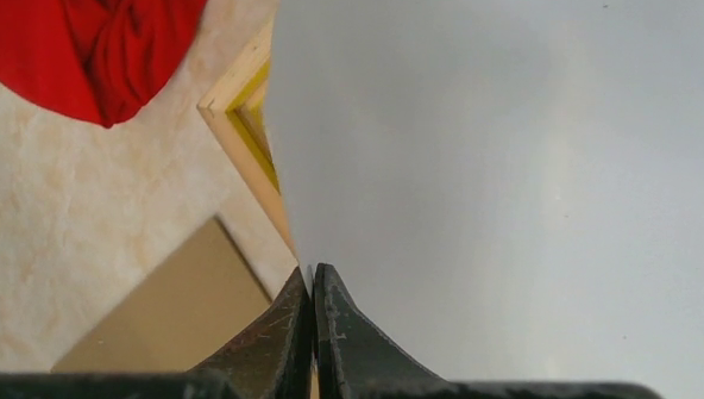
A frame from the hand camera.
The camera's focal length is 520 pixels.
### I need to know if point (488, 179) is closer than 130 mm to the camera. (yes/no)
no

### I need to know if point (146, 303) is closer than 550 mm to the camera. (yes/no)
yes

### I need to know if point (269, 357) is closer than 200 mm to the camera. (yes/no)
yes

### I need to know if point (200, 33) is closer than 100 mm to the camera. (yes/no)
no

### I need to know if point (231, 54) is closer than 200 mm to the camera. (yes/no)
no

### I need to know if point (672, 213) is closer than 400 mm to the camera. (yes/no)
yes

